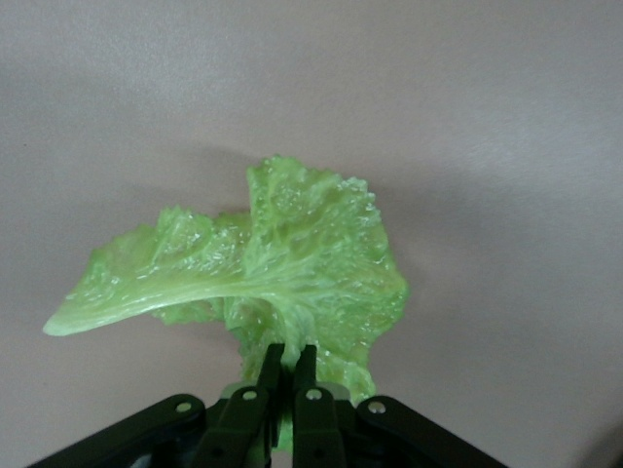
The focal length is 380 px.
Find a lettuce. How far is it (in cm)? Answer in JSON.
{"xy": [263, 273], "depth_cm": 13.7}
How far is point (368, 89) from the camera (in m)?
0.195
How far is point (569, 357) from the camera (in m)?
0.243
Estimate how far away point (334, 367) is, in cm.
14.9
